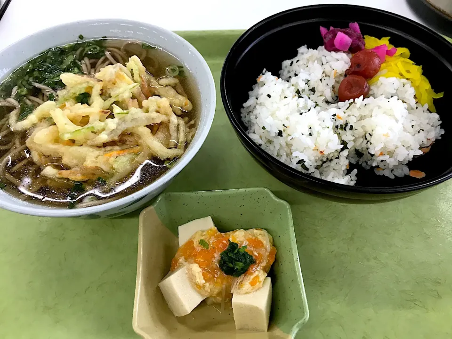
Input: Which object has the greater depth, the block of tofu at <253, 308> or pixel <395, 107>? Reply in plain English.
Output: Pixel <395, 107> sits farther back.
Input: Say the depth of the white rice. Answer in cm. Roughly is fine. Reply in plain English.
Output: Roughly 32 cm from the viewpoint.
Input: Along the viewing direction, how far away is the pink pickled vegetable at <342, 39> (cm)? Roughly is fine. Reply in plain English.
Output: 33 cm, roughly.
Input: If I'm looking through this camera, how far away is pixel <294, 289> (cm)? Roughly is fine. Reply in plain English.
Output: Maybe 26 cm.
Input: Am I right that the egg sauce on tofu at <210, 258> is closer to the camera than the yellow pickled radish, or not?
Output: Yes.
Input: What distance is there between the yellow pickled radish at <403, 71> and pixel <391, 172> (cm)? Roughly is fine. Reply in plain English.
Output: Best guess: 8 cm.
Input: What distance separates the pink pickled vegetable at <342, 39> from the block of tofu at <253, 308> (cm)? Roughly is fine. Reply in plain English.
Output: Close to 20 cm.
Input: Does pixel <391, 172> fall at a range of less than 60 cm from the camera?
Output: Yes.
